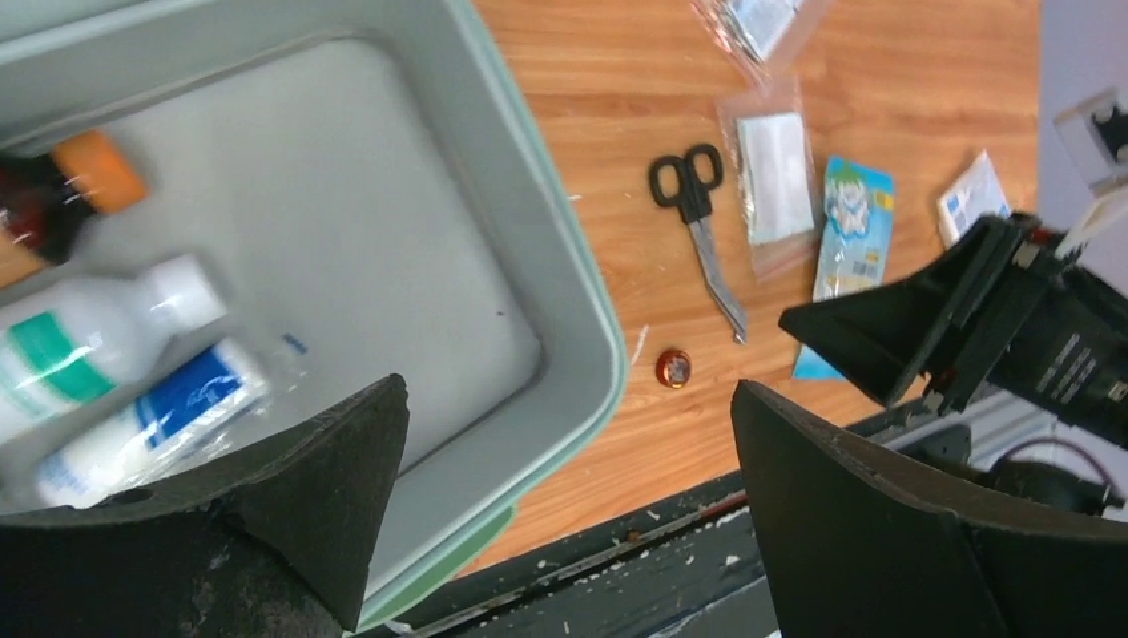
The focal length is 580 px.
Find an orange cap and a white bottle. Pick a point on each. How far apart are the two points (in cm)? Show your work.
Orange cap: pixel (88, 158), depth ~ 20.3 cm
White bottle: pixel (88, 331), depth ~ 20.1 cm
Gap across the image ~ 6.2 cm
Depth gap = 20.3 - 20.1 = 0.2 cm
Straight-line distance = sqrt(gap across the image**2 + depth gap**2) = sqrt(6.2**2 + 0.2**2) = 6.2 cm
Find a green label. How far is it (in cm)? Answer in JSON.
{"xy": [40, 342], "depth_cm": 19.5}
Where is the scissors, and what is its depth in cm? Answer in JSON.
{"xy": [691, 200], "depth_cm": 38.6}
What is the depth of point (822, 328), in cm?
31.5
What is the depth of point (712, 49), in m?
0.389
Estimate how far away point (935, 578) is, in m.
0.068
